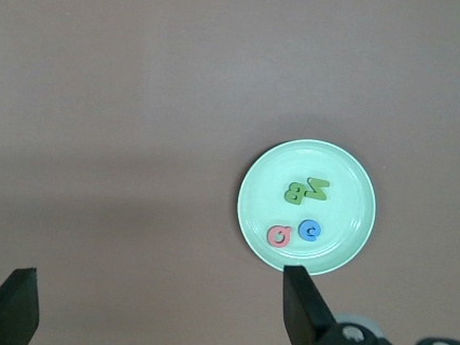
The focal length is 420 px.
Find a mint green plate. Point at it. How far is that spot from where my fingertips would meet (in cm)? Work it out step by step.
Where the fingertips would meet: at (160, 274), depth ~ 16.4 cm
Mint green plate: at (306, 198), depth ~ 62.3 cm
Ahead = object depth - fingertip depth = 62.3 - 16.4 = 45.9 cm
Right of the fingertips ~ 18.8 cm
Down from the fingertips ~ 5.4 cm
Straight-line distance = sqrt(ahead**2 + right**2 + down**2) = sqrt(45.9**2 + 18.8**2 + 5.4**2) = 49.9 cm
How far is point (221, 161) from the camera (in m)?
0.628
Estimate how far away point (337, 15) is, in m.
0.615
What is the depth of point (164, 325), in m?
0.637
